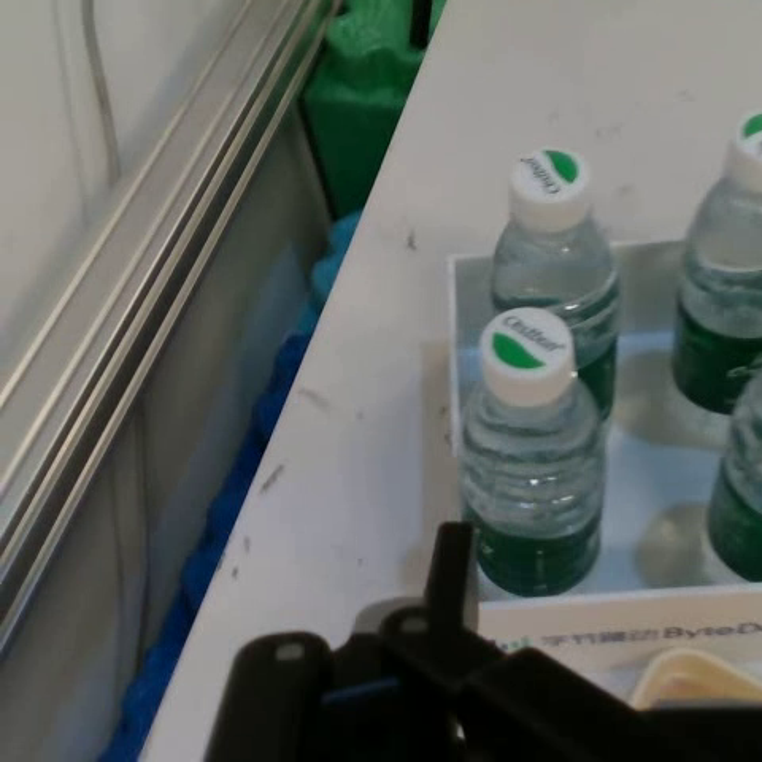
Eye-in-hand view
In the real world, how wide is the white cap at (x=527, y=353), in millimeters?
Approximately 31 millimeters.
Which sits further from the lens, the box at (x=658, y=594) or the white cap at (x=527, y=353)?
The box.
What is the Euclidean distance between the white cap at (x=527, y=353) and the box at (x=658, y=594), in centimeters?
Approximately 12.6 centimeters.
